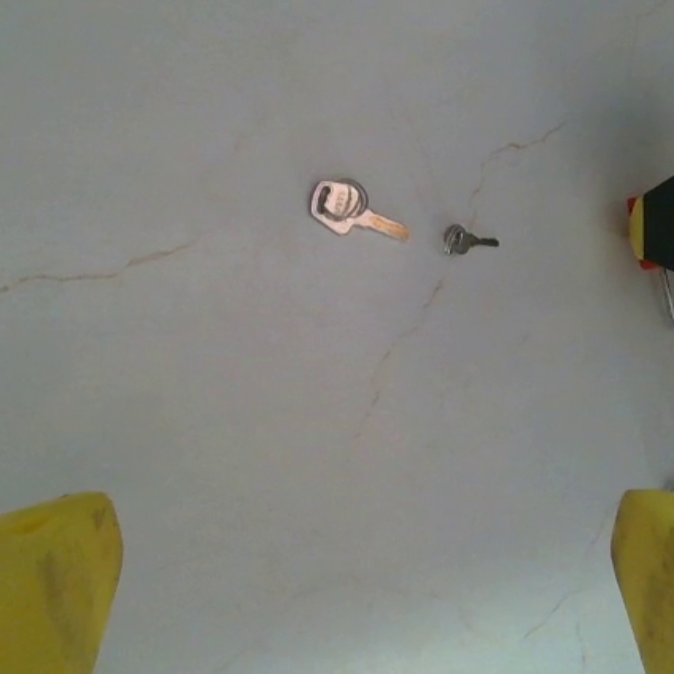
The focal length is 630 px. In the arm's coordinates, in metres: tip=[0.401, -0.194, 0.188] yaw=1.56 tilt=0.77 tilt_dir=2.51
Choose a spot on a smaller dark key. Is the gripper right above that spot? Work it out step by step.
Smaller dark key: pixel (468, 240)
Going straight down, the gripper lands at: (150, 444)
Error right in the image ≈ 0.153 m
Error up in the image ≈ 0.095 m
Image right, in the arm's axes = (cos(yaw), sin(yaw)) = (cos(1.56), sin(1.56)) = (0.011, 1.000)
Image up, in the arm's axes = (-sin(yaw), cos(yaw)) = (-1.000, 0.011)
Move = error right · image right + error up · image up = 0.153 · (0.011, 1.000) + 0.095 · (-1.000, 0.011) = (-0.093, 0.154) m
Goal = tip + move = (0.401, -0.194) + (-0.093, 0.154) = (0.308, -0.040) m
Distance to move = √((-0.093)² + 0.154²) = 0.180 m
Lined up (within 0.02 m)? 0.180 ≥ 0.02, so no
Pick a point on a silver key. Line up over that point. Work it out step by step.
Silver key: pixel (352, 209)
Going straight down, the gripper lands at: (150, 444)
Error right in the image ≈ 0.086 m
Error up in the image ≈ 0.103 m
Image right, in the arm's axes = (cos(yaw), sin(yaw)) = (cos(1.56), sin(1.56)) = (0.011, 1.000)
Image up, in the arm's axes = (-sin(yaw), cos(yaw)) = (-1.000, 0.011)
Move = error right · image right + error up · image up = 0.086 · (0.011, 1.000) + 0.103 · (-1.000, 0.011) = (-0.102, 0.087) m
Goal = tip + move = (0.401, -0.194) + (-0.102, 0.087) = (0.299, -0.107) m
Distance to move = √((-0.102)² + 0.087²) = 0.134 m
Lined up to begin with (within 0.02 m)? 0.134 ≥ 0.02, so no
